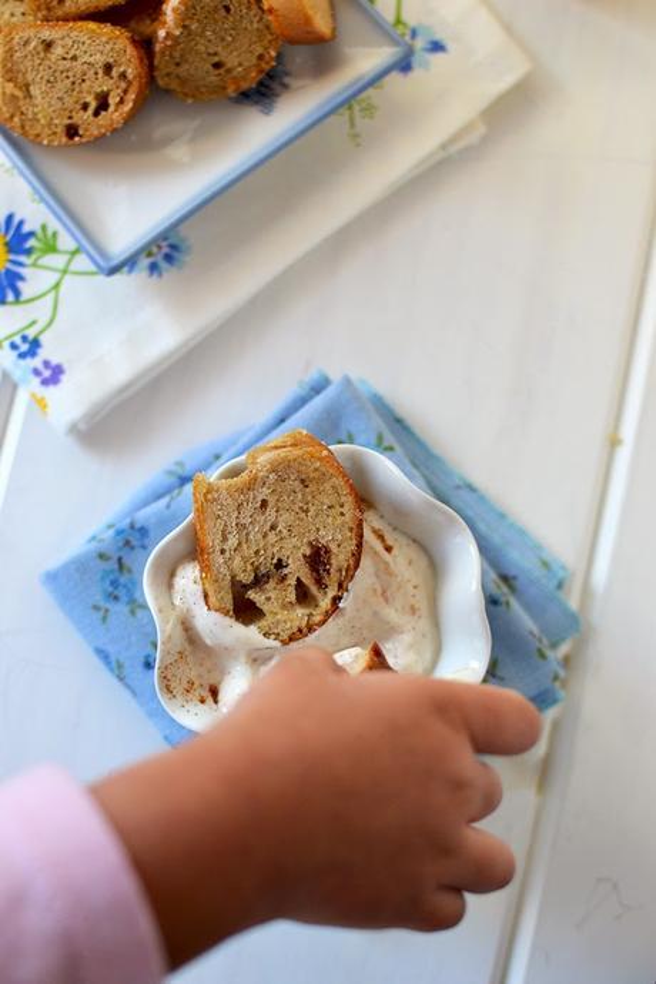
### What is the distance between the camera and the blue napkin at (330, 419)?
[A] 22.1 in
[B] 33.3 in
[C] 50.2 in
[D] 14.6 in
A

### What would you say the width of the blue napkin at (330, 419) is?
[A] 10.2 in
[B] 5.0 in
B

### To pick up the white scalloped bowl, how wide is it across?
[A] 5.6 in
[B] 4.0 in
B

